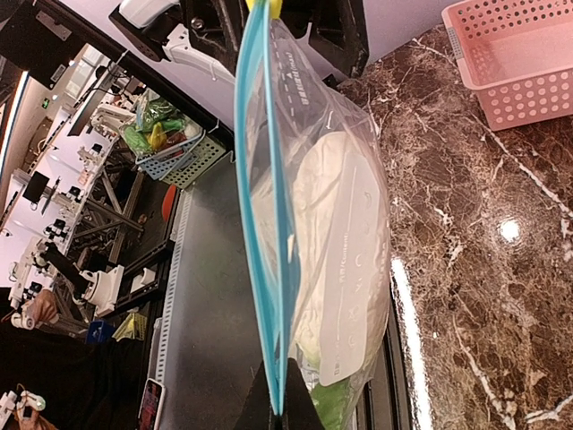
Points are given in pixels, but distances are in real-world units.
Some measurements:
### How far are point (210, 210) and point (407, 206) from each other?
Approx. 45.8 cm

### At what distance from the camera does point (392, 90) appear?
Approx. 46.8 cm

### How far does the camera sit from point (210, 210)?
Approx. 68.9 cm

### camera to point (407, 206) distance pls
Approx. 35.5 cm

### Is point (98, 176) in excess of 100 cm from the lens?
Yes

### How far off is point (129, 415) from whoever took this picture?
Approx. 70.4 cm

